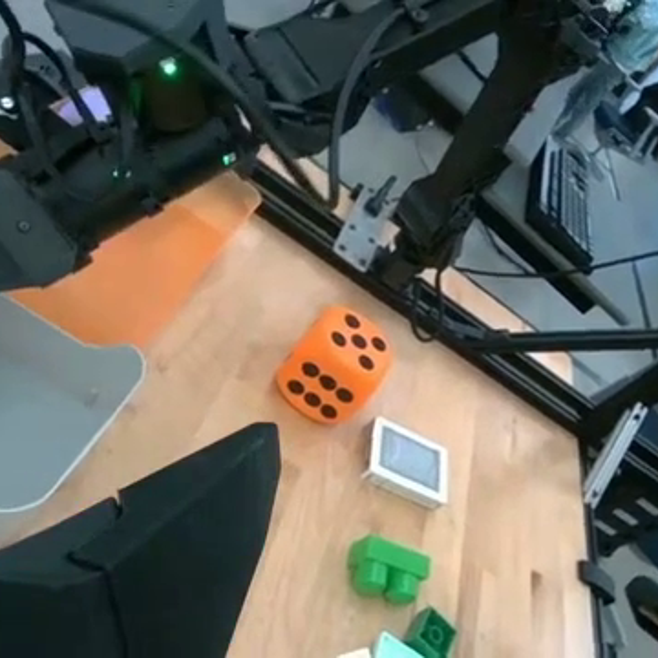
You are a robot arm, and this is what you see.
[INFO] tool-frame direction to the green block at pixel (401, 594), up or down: down
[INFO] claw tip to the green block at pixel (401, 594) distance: 43 centimeters
